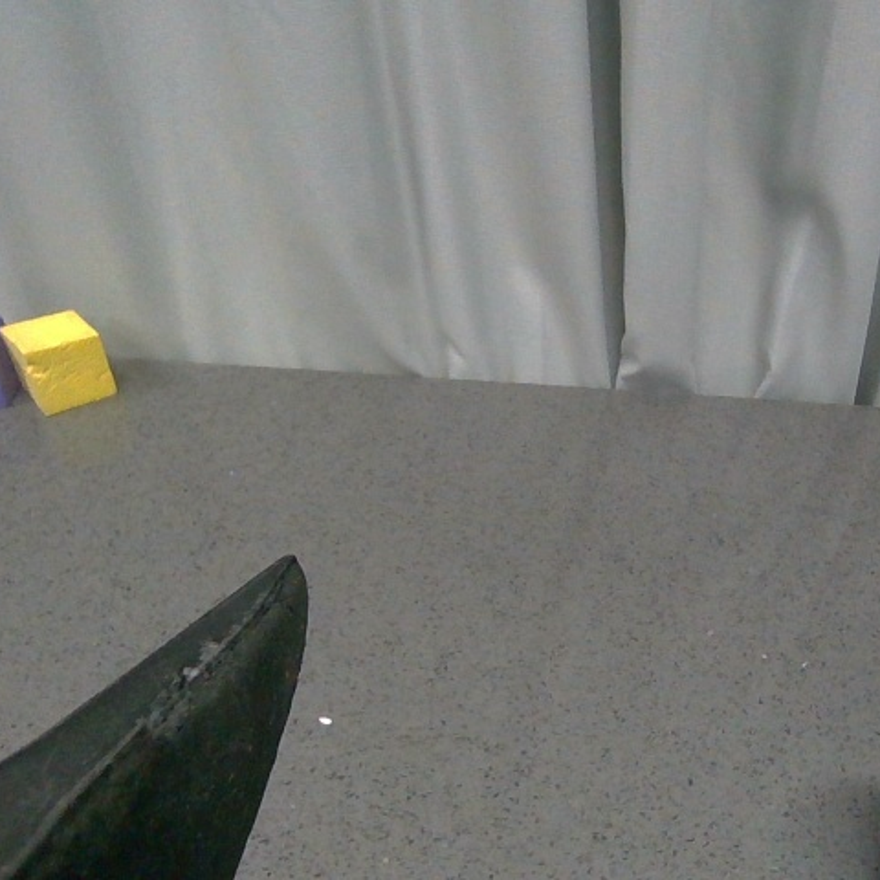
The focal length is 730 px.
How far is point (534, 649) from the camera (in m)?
0.424
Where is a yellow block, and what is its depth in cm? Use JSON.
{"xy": [57, 352], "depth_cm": 58.9}
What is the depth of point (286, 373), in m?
0.702
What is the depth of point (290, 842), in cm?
32.5
